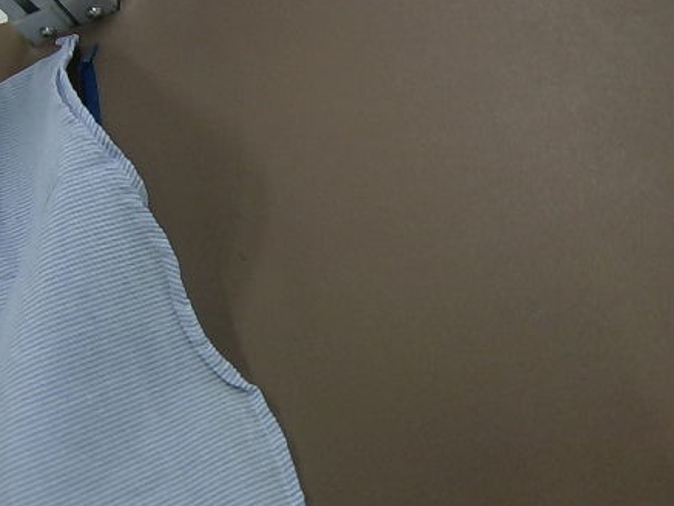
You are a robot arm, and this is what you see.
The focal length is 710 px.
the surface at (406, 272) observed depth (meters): 0.329
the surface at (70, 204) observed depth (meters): 0.341
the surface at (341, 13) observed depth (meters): 0.390
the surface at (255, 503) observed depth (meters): 0.303
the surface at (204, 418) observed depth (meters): 0.323
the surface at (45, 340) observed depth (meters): 0.327
